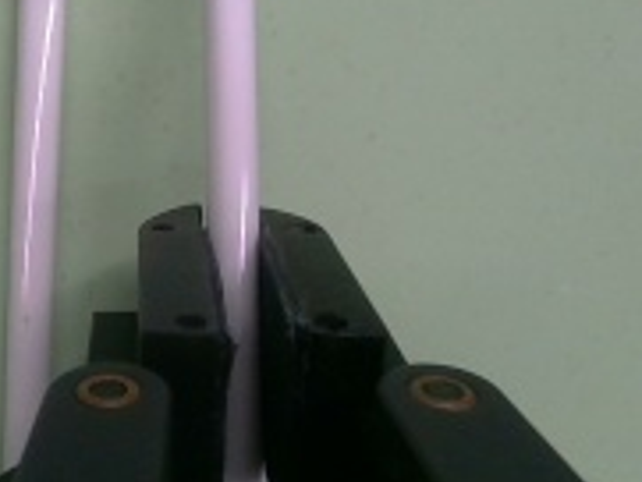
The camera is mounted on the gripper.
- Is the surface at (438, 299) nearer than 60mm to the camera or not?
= No.
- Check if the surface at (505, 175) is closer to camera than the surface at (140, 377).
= No.
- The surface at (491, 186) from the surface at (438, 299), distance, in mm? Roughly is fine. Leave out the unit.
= 24
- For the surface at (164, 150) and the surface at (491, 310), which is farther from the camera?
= surface at (491, 310)
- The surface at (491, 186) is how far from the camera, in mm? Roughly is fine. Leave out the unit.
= 148
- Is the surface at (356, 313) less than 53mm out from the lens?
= No.
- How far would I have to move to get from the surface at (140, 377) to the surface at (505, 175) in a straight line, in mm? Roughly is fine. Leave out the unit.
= 95
